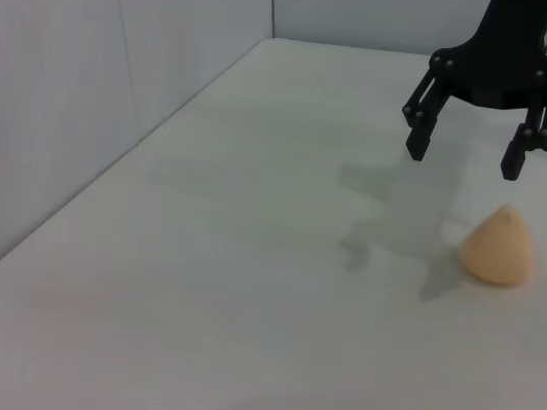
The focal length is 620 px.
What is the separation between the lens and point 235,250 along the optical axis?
1.678 feet

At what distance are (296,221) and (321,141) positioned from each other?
0.510 feet

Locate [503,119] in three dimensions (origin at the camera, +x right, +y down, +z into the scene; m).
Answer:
(0.265, -0.099, 0.723)

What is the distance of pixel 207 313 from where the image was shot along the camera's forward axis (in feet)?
1.473

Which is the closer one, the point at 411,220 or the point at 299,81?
the point at 411,220

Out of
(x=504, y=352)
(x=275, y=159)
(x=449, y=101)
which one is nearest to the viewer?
(x=504, y=352)

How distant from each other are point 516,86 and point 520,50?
0.086 feet

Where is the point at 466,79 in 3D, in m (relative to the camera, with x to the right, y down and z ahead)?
(0.134, -0.087, 0.435)

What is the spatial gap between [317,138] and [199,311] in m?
0.292

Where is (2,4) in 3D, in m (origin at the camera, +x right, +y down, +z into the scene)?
(-0.187, -0.139, 0.442)

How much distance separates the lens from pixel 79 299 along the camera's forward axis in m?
0.461

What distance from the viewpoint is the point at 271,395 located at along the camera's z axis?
38.9 centimetres

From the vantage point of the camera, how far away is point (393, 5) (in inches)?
34.50

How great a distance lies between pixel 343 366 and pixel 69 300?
204 millimetres

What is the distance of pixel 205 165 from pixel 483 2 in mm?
469

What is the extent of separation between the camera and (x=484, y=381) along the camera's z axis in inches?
15.70

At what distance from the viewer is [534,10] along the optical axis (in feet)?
1.414

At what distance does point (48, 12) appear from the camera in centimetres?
48.6

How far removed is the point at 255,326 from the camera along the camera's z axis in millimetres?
438

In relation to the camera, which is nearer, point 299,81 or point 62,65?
point 62,65

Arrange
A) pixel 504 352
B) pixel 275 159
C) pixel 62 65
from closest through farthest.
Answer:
pixel 504 352 < pixel 62 65 < pixel 275 159

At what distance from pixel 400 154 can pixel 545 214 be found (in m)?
0.155

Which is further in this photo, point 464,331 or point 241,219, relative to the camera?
point 241,219
